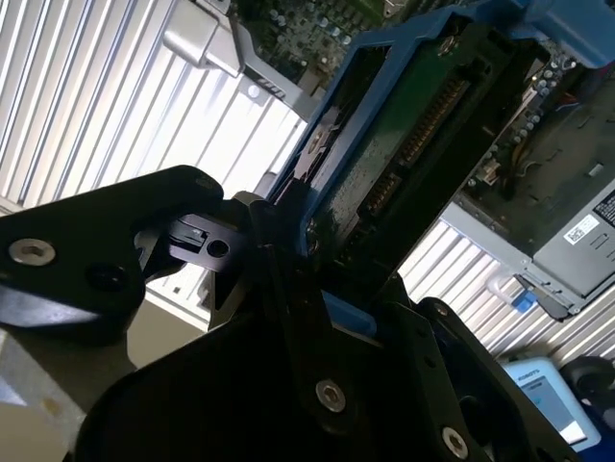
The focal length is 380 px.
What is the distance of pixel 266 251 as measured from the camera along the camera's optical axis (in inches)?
3.84

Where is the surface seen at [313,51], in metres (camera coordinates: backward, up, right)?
(-0.403, 0.188, 0.008)

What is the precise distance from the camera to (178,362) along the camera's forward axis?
68 mm

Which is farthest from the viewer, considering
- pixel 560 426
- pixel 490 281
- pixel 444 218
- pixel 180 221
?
pixel 560 426

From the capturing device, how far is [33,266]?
0.065 m

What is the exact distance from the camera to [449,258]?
50.9cm

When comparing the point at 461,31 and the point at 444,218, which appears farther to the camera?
the point at 444,218

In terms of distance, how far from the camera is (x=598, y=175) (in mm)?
311

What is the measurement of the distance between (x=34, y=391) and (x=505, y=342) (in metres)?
0.616

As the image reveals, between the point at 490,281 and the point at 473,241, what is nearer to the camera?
the point at 473,241

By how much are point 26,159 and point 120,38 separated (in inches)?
8.43

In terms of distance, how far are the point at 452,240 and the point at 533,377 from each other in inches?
9.77

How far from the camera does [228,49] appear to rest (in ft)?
0.901

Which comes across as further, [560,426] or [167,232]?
[560,426]

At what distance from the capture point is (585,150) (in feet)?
1.111

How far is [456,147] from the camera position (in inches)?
4.08

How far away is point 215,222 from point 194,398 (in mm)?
53

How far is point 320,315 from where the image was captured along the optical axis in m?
0.085

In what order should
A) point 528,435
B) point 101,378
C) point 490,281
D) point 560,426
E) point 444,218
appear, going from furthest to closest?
point 560,426
point 490,281
point 444,218
point 528,435
point 101,378

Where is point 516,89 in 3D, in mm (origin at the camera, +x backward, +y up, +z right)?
(-98, 36, 55)

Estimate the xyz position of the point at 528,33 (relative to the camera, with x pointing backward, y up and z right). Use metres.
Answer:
(-0.093, 0.048, 0.055)

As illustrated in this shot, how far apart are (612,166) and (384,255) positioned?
297 mm

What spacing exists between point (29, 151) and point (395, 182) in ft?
1.832
